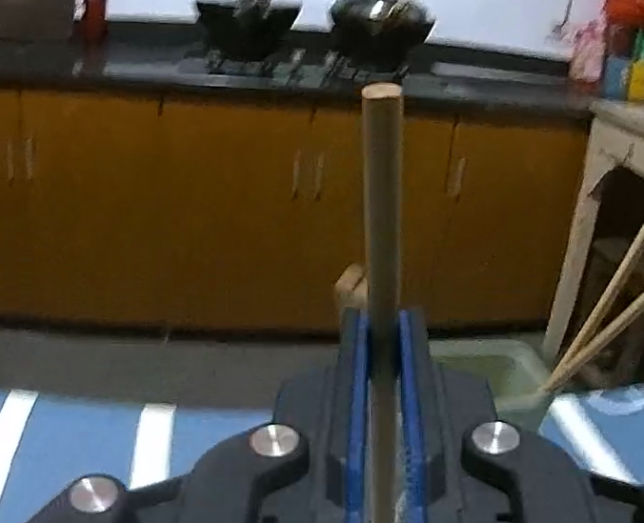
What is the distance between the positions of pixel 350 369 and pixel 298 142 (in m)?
1.366

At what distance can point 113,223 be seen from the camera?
57.66 inches

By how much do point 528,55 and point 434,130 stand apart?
0.781 meters

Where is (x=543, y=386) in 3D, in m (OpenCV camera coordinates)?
(0.137, 0.082, 0.345)

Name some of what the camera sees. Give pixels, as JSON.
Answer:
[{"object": "green holder", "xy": [493, 372]}, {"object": "chopstick", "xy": [382, 287]}]

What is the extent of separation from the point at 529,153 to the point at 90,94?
1.159 meters

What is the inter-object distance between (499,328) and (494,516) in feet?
5.970

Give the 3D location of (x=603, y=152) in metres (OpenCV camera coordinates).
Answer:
(0.746, -0.276, 1.408)

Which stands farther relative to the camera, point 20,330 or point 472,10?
point 472,10

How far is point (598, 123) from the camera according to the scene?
1.414 metres

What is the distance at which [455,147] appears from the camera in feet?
4.868

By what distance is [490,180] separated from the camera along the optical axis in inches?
60.47

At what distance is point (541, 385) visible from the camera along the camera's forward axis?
34.9cm

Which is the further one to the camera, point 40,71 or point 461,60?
point 461,60

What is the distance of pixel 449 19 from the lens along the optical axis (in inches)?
73.41

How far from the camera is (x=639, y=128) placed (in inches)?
48.66

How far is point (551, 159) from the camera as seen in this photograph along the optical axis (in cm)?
152.8

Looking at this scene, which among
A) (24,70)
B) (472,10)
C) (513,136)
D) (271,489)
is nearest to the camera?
(271,489)
